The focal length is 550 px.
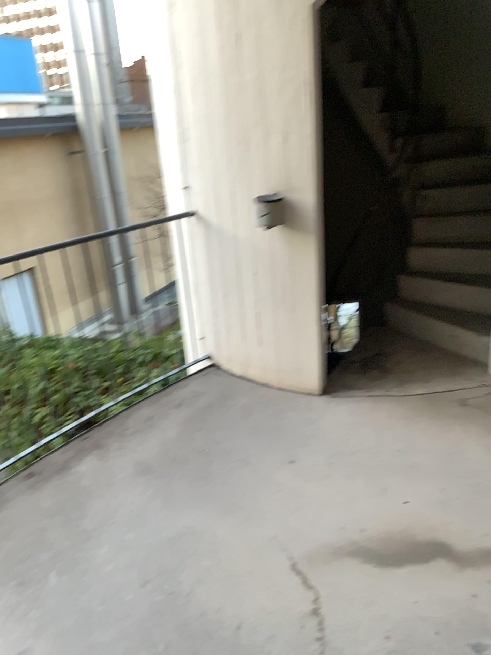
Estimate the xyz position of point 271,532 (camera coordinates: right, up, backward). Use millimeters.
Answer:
(105, -833, -2148)

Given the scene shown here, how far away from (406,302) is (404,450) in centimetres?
170

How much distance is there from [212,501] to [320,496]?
1.51 feet

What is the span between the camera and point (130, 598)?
6.21 feet

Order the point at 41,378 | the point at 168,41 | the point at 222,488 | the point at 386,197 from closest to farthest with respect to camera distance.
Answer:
the point at 222,488
the point at 41,378
the point at 168,41
the point at 386,197

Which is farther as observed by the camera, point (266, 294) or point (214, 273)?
point (214, 273)

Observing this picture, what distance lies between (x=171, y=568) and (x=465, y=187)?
3430 mm

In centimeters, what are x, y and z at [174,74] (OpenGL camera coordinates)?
(-41, 144, -319)

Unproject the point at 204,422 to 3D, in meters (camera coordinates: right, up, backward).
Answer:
(-0.22, -0.55, -2.96)

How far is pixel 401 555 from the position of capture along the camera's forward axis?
1992mm

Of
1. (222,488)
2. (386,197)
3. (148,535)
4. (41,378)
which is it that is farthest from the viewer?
(386,197)

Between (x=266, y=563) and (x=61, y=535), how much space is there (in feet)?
2.76

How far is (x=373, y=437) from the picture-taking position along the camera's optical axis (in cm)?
272

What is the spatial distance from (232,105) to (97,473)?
2.00 meters

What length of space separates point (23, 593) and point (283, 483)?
1104mm

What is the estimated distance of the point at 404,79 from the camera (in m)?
4.36

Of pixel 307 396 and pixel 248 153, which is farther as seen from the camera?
pixel 307 396

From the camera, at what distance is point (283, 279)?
3043 mm

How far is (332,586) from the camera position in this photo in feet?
6.17

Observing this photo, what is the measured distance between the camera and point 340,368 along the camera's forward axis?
349cm

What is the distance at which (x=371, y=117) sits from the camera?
432 centimetres

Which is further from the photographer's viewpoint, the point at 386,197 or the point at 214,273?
the point at 386,197

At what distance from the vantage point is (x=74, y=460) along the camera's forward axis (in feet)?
8.81
